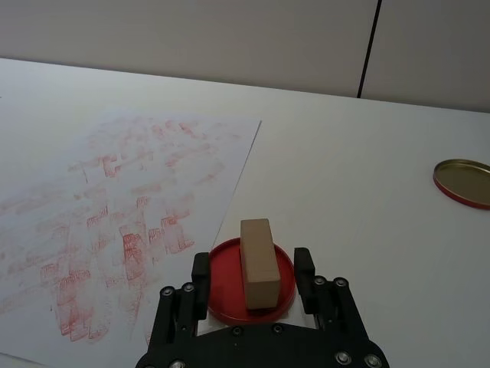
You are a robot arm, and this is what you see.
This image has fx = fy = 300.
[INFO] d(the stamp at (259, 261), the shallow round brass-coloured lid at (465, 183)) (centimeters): 22.6
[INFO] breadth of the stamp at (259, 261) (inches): 0.8
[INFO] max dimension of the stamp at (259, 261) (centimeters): 5.2
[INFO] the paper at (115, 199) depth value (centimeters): 27.4
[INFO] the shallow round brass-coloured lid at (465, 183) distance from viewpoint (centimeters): 27.6
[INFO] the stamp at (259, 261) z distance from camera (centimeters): 17.1
